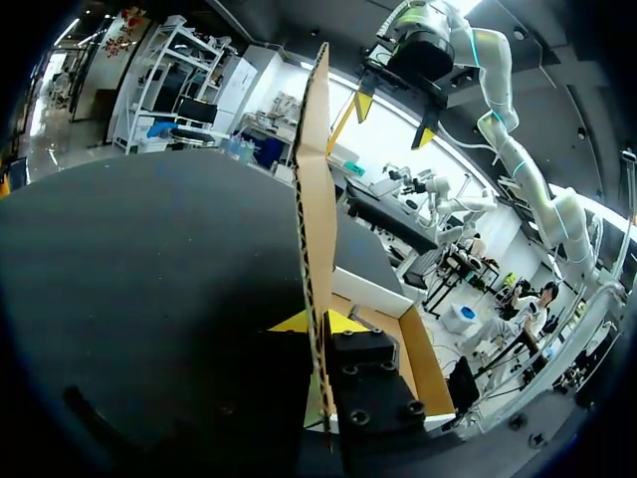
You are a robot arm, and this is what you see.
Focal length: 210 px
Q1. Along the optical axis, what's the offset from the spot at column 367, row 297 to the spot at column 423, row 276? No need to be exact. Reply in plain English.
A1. From the camera, the spot at column 423, row 276 is more distant than the spot at column 367, row 297 by 163cm.

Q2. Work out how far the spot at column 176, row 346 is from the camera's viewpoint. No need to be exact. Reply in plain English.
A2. Relative to the camera, the spot at column 176, row 346 sits at a depth of 12cm.

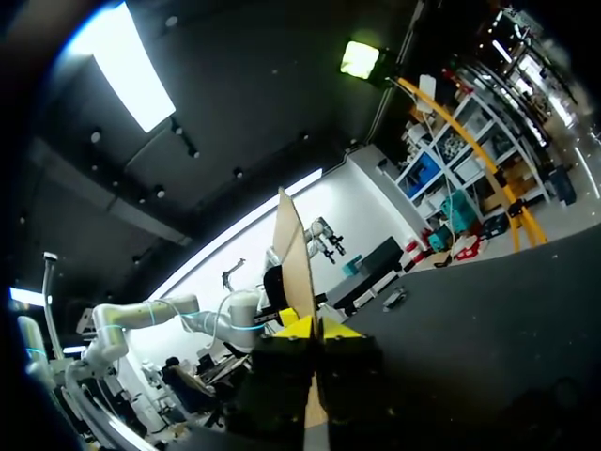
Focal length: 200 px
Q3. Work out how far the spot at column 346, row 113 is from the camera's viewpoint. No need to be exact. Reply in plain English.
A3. Relative to the camera, the spot at column 346, row 113 sits at a depth of 298cm.

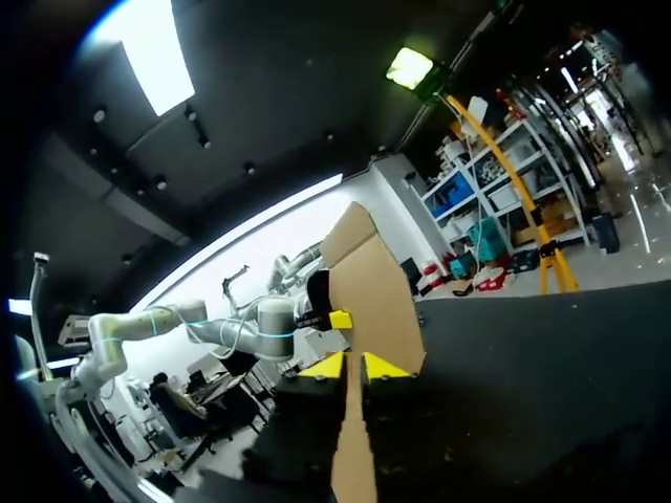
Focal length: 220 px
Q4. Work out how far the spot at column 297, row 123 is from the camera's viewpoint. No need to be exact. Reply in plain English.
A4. Relative to the camera, the spot at column 297, row 123 sits at a depth of 250cm.

